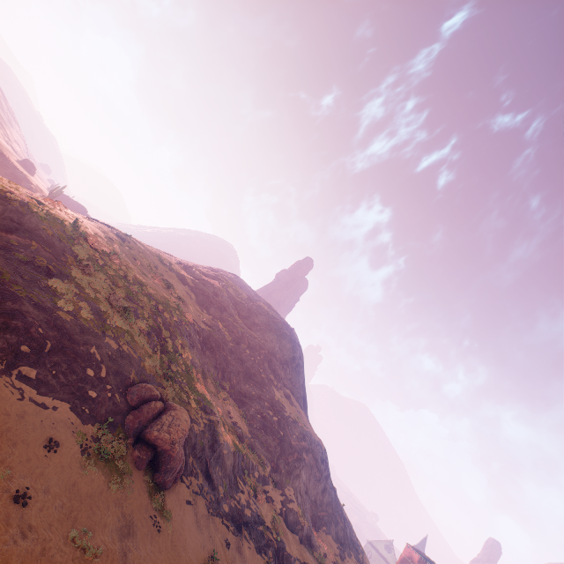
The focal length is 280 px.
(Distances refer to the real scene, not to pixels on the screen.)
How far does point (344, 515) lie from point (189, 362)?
34.1 m

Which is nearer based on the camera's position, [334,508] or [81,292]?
[81,292]

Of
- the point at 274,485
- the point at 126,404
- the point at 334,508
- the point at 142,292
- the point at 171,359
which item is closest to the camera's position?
the point at 126,404

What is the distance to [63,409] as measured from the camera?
41.8 ft

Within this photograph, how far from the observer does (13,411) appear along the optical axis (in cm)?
1083

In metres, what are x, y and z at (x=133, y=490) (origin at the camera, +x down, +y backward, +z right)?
(9.84, -13.31, -7.01)

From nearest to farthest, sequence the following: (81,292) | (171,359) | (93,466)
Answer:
(93,466)
(81,292)
(171,359)

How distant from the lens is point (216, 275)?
5603 centimetres

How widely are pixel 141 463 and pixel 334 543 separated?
109 feet

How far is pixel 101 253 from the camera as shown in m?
22.7

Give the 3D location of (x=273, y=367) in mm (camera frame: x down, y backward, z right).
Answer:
(14073, -46188, -1371)

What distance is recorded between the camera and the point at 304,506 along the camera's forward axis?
3073cm

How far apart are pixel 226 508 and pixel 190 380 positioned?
949cm

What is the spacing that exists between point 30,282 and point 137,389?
811cm

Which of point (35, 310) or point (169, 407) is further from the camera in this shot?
point (169, 407)

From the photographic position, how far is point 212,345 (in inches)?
1378

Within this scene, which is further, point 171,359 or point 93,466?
point 171,359

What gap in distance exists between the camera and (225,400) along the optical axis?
30203 millimetres

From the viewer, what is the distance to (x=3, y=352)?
39.1ft

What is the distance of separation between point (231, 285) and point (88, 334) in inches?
1635

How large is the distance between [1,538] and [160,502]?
27.5 feet

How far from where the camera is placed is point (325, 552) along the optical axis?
3000cm

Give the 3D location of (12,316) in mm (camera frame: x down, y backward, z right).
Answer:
(1594, -12914, -12329)
